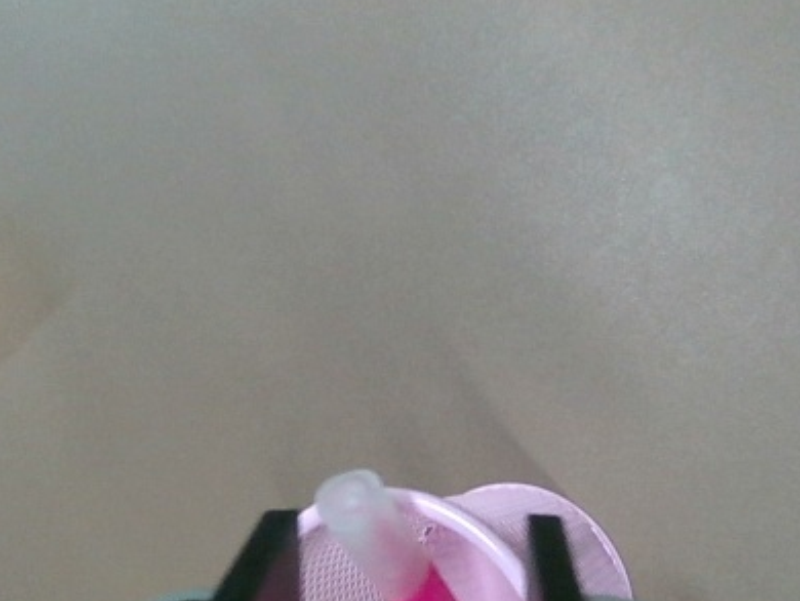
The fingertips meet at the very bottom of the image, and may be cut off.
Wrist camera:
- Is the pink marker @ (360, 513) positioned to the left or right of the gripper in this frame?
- left
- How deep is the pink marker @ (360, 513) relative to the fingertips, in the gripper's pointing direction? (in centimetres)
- 1.0 cm
